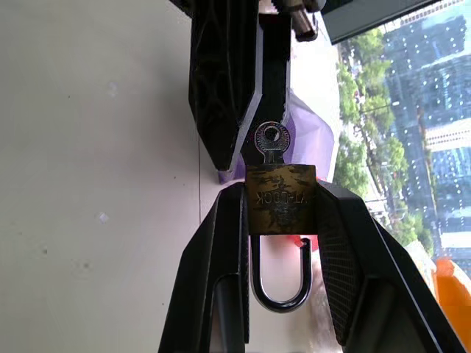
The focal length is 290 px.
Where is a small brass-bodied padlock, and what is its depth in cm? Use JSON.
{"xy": [280, 189], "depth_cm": 9.5}
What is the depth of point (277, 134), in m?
0.103
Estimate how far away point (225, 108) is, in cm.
9.8
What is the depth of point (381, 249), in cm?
6.2
